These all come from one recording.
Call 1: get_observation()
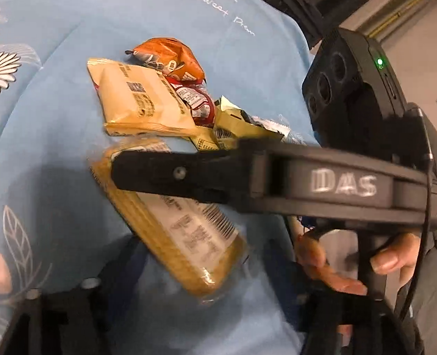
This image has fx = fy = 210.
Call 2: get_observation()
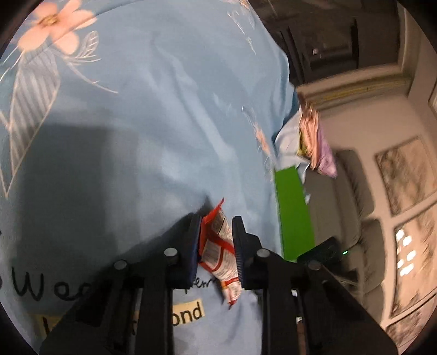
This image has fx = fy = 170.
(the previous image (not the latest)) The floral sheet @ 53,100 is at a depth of 13 cm.
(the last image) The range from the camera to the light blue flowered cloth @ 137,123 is 10 cm.
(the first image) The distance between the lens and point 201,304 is 13 cm.
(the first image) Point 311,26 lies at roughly 103 cm from the camera.
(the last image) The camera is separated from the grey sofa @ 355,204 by 90 cm.
